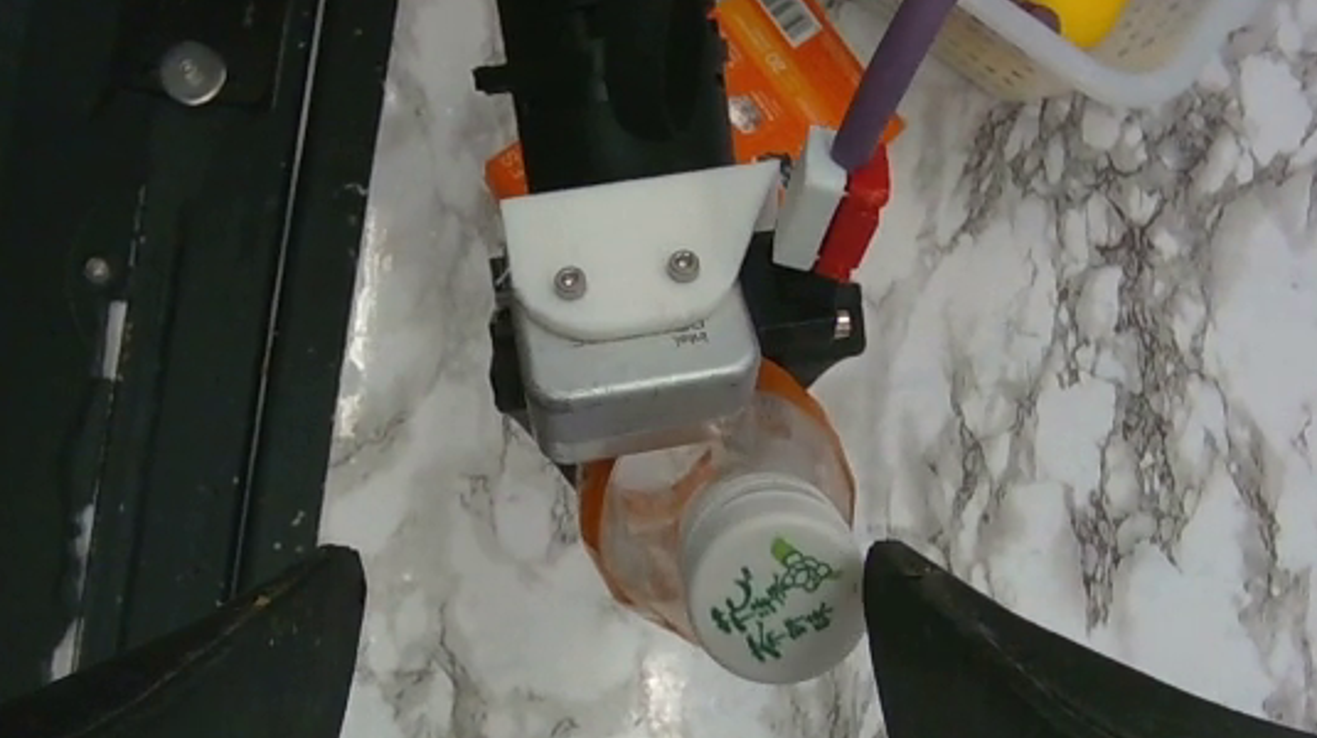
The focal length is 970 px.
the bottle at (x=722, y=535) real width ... 5.3 centimeters
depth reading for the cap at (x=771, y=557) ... 15.2 centimeters
